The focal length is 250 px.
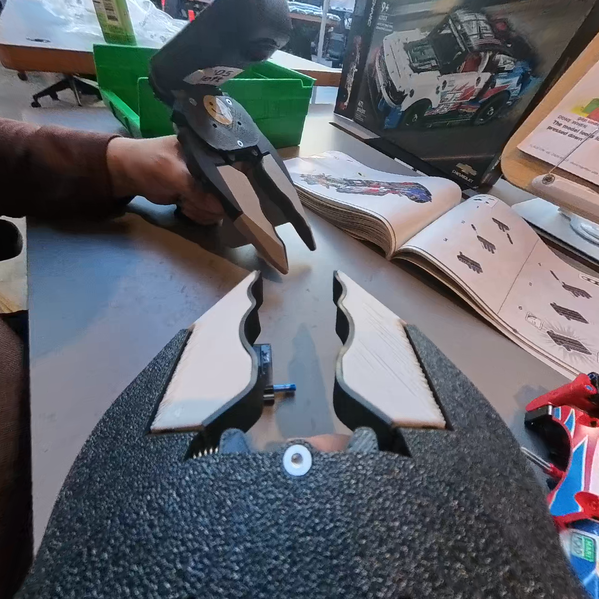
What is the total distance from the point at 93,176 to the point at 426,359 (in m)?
0.32

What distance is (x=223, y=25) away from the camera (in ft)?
0.51

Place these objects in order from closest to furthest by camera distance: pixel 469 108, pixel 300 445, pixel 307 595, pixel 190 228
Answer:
pixel 307 595 < pixel 300 445 < pixel 190 228 < pixel 469 108

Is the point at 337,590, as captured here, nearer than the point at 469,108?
Yes

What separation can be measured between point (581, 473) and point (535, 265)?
265mm

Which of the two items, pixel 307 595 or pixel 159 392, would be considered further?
pixel 159 392

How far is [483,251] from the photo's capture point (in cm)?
28.3

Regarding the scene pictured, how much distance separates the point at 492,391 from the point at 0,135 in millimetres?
473

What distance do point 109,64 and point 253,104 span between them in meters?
0.24

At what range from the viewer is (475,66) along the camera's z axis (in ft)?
1.35

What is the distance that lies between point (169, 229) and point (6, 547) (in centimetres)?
25.5

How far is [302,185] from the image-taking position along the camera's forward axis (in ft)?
1.14

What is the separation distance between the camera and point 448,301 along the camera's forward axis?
0.861 ft

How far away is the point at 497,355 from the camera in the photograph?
224 mm

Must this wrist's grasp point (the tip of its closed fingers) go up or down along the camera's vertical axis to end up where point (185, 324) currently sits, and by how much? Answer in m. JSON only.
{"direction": "down", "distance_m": 0.035}

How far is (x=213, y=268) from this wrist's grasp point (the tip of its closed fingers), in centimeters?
13.2

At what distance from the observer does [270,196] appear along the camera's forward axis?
9.90 inches

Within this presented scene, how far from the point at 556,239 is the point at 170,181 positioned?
53.2cm

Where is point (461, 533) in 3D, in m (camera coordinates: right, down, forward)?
(0.027, 0.039, 0.042)

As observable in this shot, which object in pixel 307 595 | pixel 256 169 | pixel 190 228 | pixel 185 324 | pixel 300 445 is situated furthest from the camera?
pixel 190 228

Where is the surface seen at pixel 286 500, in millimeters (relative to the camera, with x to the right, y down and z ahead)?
(-2, 37, 46)

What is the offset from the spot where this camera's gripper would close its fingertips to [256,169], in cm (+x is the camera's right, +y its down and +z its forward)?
(-4.0, -10.9, 8.6)

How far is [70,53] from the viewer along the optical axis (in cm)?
44.5

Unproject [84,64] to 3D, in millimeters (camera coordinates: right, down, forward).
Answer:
(-394, -430, 460)

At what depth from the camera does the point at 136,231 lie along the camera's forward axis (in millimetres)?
273

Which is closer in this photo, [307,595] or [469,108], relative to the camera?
[307,595]

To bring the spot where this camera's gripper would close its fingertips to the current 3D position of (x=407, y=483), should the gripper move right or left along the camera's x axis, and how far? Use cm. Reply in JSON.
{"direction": "right", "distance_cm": 2.1}
